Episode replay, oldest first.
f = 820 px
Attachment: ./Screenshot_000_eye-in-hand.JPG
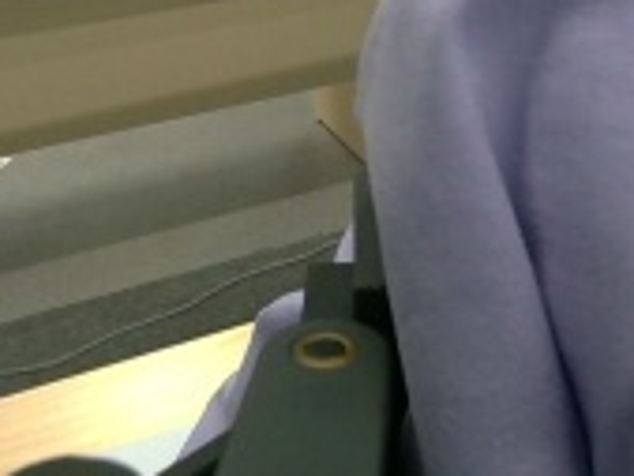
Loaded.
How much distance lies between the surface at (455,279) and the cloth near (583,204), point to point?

0.5 in

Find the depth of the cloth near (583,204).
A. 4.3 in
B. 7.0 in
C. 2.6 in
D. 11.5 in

C

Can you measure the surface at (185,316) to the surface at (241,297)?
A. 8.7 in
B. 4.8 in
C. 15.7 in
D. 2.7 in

B

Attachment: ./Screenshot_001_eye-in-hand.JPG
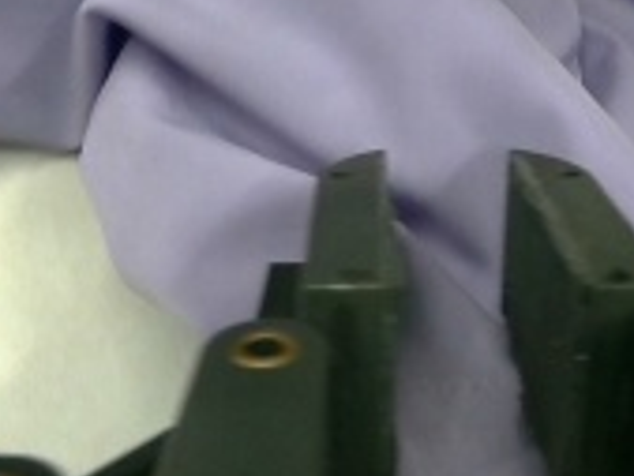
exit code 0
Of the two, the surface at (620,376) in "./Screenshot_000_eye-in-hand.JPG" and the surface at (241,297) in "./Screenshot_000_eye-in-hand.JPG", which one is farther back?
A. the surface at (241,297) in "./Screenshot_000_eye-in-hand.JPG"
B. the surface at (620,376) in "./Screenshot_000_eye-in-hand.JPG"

A

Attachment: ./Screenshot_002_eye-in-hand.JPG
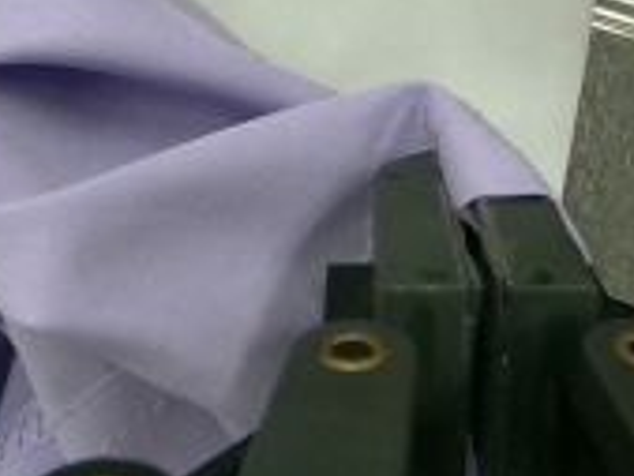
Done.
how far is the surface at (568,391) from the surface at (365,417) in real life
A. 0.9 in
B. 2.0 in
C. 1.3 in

A

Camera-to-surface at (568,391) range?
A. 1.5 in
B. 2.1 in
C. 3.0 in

C

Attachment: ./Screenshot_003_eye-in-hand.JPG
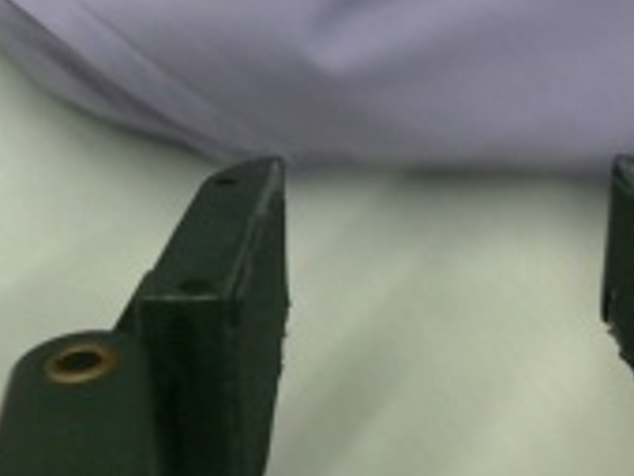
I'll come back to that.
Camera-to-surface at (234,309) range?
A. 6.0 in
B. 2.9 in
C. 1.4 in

B

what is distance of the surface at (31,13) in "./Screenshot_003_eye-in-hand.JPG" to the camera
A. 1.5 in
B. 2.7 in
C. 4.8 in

C

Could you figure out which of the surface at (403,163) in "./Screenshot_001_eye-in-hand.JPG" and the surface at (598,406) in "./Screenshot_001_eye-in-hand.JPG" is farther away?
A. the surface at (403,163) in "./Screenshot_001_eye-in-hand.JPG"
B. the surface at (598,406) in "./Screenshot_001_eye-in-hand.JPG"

A

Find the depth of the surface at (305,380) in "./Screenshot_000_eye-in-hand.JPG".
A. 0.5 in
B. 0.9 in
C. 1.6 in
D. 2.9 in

D

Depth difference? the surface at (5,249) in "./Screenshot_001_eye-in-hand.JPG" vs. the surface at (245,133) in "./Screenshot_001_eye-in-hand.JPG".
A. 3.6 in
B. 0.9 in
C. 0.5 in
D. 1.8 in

B

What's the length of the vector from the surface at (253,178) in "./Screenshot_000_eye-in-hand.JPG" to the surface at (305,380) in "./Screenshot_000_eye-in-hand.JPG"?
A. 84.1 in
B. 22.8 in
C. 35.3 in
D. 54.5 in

A

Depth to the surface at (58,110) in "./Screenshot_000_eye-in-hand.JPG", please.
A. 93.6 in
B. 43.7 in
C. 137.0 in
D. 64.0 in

D

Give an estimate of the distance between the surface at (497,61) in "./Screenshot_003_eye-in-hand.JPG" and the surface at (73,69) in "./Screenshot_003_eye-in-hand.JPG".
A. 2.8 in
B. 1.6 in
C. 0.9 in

A

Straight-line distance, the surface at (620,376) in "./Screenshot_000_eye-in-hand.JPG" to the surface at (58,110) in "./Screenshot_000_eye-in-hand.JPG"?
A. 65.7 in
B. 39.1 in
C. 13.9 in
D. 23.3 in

A

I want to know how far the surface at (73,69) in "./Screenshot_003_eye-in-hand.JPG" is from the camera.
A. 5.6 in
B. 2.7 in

A

